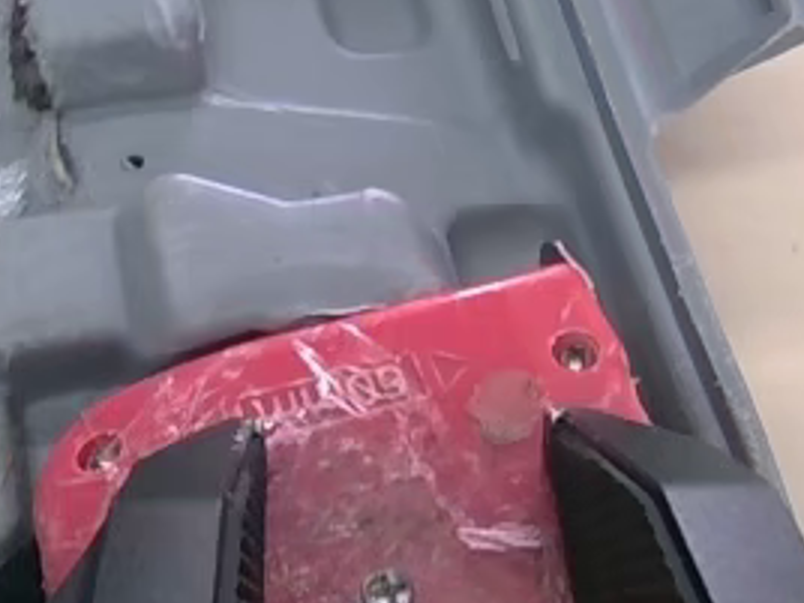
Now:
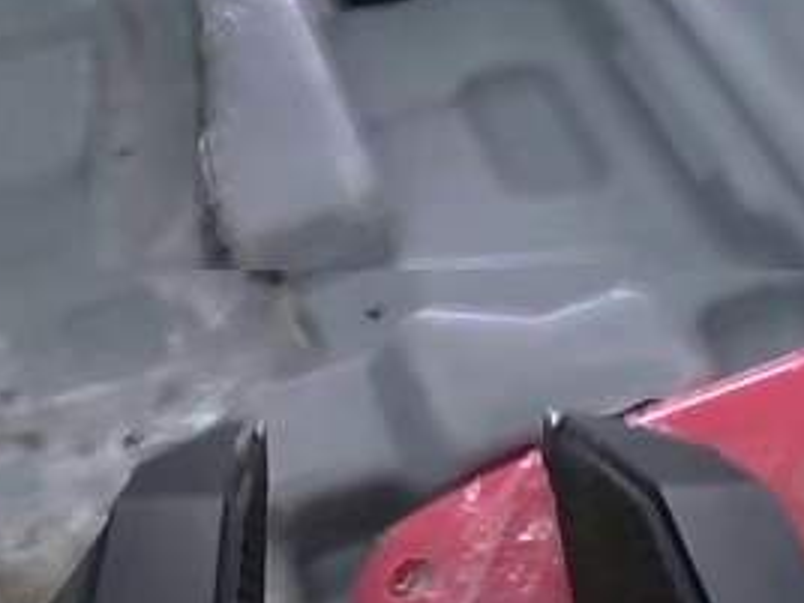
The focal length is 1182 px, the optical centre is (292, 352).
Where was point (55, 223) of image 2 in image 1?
out of view
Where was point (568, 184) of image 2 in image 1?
[389, 39]
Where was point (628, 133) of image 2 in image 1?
out of view
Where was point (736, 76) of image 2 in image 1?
out of view
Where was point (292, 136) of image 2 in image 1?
out of view
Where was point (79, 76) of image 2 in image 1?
out of view
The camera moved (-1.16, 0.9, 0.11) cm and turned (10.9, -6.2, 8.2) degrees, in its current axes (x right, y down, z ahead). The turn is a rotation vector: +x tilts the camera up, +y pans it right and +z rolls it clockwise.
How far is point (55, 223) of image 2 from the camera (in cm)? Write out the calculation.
Match in image 1: out of view, so can't triangulate
Depth ~ 17.3 cm
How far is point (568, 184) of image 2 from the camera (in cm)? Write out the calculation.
Match in image 1: (389, 39)
Lens distortion: small
Corrected for the turn = (389, 39) rotated by (-10.9, 6.2, -8.2) degrees = (485, 248)
Shift in x = 485 - 568 = -83 px
Pixels from centre = 485 - 292 = 193 px
Depth = (focal length * move right - pixels from centre * move ahead) / shift = (1182 * (-1.16) - 193 * 0.11) / (-83) = (-1371.12 - 21.23) / (-83) = -1392.35 / (-83) = 16.8 cm
